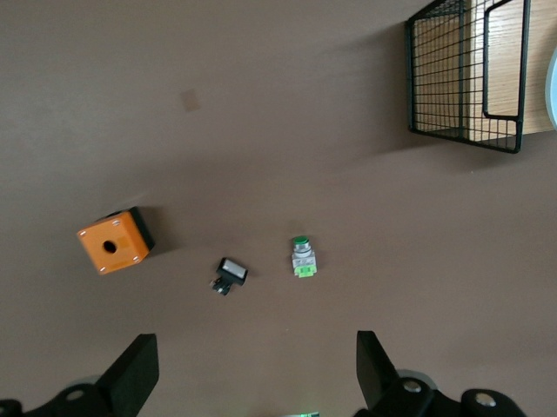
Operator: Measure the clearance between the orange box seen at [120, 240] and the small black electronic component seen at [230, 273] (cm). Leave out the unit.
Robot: 11.1
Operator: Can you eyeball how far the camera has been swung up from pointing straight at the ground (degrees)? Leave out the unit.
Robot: 17
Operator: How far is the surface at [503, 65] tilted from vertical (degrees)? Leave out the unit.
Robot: 87
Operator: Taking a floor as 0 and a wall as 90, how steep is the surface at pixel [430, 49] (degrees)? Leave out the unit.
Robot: 88
